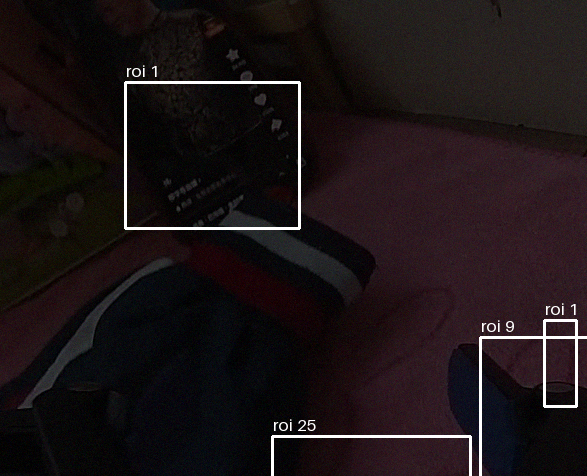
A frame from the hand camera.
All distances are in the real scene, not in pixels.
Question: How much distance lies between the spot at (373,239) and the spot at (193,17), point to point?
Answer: 13.3 cm

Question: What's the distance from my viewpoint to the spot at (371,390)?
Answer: 17.9 cm

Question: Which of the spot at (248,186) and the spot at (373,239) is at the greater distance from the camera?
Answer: The spot at (248,186)

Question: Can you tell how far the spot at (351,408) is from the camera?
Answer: 17.8 cm

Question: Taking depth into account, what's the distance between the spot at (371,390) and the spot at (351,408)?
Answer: 0.8 cm

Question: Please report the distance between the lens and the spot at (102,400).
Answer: 9.2 cm

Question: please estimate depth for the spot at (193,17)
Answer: 27.6 cm

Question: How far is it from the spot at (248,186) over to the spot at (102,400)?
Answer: 19.2 cm

